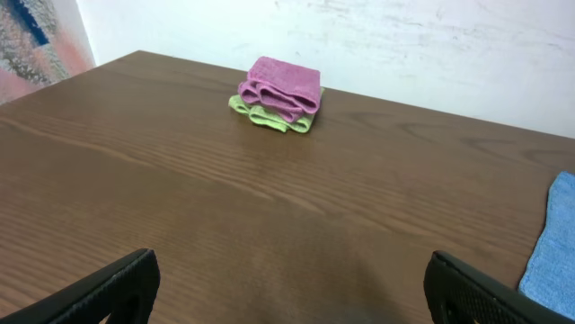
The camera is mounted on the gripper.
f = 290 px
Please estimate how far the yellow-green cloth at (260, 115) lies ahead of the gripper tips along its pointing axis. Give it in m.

0.357

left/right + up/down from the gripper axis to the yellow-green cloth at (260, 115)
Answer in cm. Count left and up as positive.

(4.3, -5.9)

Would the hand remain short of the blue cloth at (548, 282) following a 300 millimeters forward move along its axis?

No.

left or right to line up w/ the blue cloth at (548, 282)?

right

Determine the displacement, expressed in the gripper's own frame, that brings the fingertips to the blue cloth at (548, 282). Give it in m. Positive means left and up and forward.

(-0.253, -0.156, 0.132)

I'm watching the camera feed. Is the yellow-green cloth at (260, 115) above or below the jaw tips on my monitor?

Above.

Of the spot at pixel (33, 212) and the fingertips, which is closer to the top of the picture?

The spot at pixel (33, 212).

